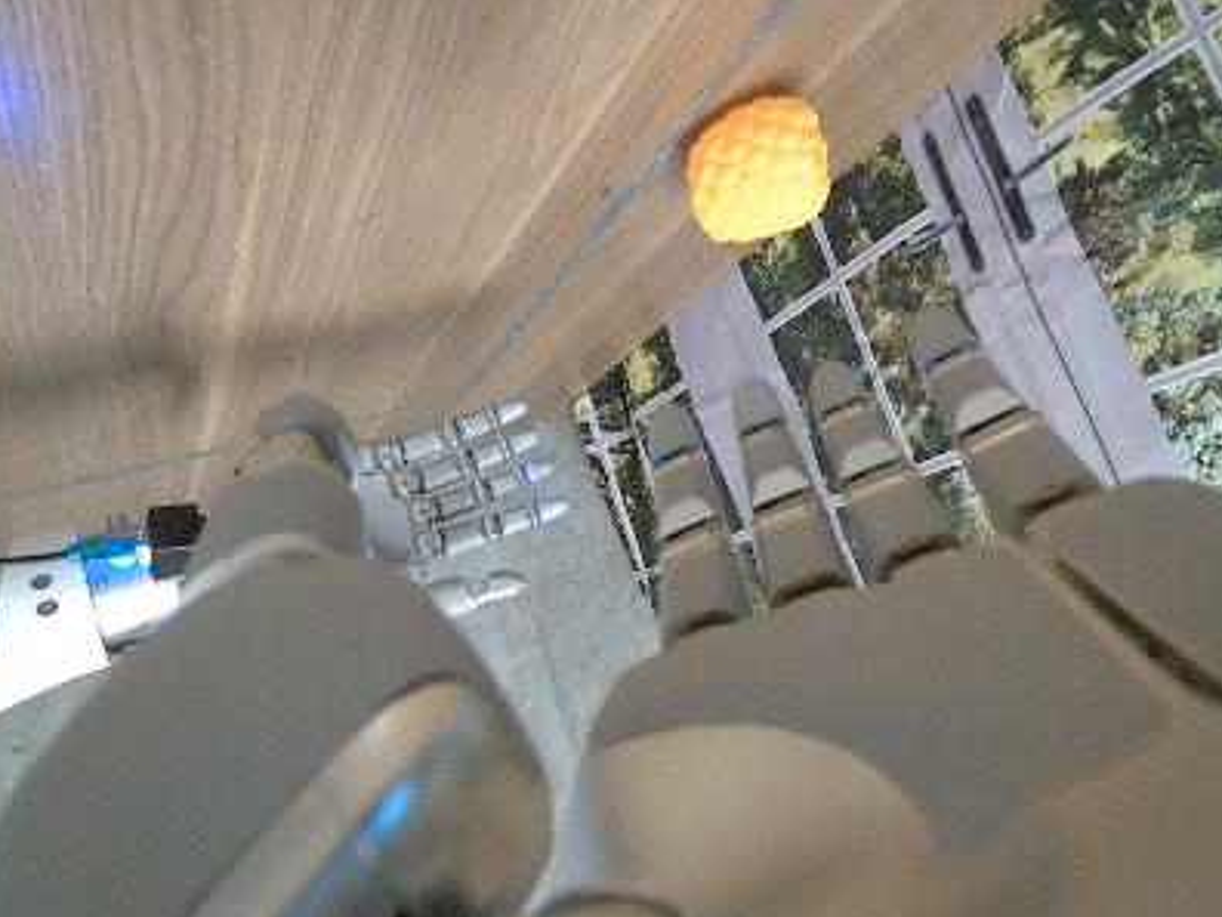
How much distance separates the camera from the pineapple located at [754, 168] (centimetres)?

44.6 cm

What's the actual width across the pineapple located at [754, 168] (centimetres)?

9.5 cm

